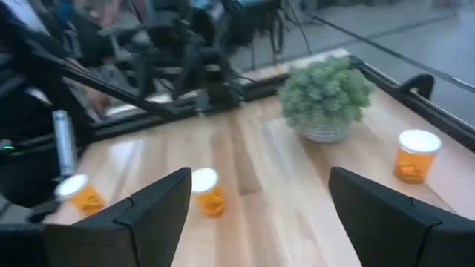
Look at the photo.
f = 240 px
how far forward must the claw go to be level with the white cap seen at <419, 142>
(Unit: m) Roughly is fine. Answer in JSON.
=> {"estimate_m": 0.19}
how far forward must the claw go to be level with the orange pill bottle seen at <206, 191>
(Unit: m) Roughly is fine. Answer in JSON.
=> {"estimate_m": 0.19}
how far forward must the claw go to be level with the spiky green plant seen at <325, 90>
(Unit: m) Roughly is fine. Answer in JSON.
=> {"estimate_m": 0.27}
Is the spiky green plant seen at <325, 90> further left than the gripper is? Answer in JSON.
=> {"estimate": false}
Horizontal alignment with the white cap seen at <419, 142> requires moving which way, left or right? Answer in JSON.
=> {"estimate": "right"}
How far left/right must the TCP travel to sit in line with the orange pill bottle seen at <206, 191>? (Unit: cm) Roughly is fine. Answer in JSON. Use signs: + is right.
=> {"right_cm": -5}
